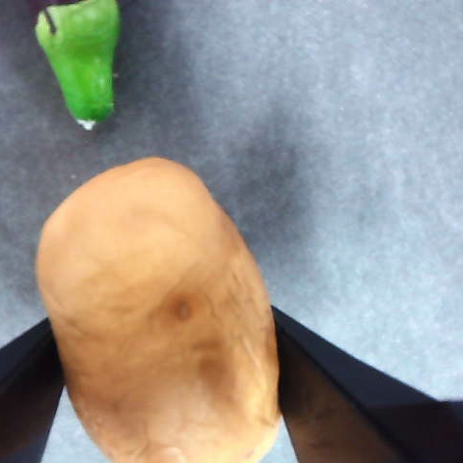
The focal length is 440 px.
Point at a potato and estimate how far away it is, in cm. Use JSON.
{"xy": [160, 308], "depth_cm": 9.5}
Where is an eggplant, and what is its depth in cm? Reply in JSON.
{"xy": [83, 57], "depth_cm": 11.6}
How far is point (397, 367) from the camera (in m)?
0.17
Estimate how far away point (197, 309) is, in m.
0.10
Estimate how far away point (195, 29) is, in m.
0.14
